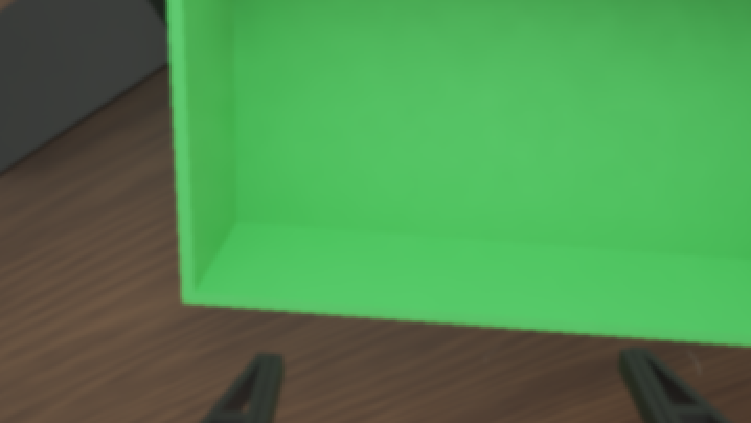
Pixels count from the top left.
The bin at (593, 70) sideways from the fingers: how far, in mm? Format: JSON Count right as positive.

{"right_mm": 58}

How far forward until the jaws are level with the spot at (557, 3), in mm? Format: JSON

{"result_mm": 112}

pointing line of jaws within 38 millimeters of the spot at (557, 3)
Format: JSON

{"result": false}

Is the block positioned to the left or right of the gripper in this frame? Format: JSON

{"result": "left"}

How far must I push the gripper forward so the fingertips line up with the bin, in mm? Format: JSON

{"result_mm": 110}

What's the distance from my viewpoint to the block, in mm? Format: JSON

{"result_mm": 199}

